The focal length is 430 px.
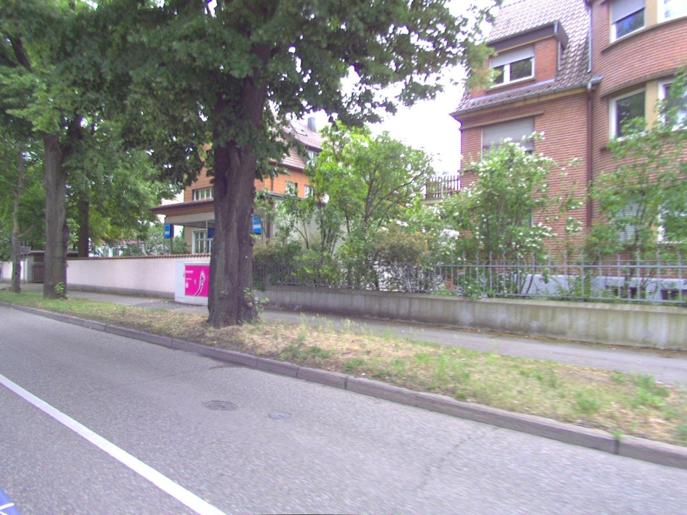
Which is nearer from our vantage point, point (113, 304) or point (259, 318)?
point (259, 318)

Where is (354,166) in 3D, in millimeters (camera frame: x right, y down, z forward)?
(373, -3158, 15378)

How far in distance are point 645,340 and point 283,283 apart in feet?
30.4

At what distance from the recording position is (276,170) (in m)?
10.5

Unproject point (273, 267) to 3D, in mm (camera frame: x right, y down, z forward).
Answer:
(-2300, 303, 13891)

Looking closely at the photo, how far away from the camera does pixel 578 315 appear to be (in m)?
8.63

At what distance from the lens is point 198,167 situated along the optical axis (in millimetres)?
9995

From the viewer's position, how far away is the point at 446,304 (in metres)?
10.2

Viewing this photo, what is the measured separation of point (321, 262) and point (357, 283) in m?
2.85

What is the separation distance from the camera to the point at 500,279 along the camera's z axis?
9981 millimetres

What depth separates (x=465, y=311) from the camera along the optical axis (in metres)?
9.92

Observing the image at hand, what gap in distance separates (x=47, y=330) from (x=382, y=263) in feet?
28.0

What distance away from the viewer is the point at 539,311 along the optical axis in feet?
29.7

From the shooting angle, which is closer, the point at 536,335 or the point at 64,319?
the point at 536,335

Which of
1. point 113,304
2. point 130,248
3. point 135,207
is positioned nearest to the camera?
point 113,304

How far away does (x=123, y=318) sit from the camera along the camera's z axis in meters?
10.5

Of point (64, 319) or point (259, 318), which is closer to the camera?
point (259, 318)

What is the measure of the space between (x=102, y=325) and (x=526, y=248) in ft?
33.0

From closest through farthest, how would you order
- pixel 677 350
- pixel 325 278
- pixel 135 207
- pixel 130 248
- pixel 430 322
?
pixel 677 350, pixel 430 322, pixel 325 278, pixel 135 207, pixel 130 248

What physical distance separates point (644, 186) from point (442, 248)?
4.12 metres

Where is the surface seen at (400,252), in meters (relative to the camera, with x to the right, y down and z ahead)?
(1.39, -0.12, 10.72)

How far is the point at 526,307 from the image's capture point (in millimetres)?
9170

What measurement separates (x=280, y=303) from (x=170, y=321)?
176 inches
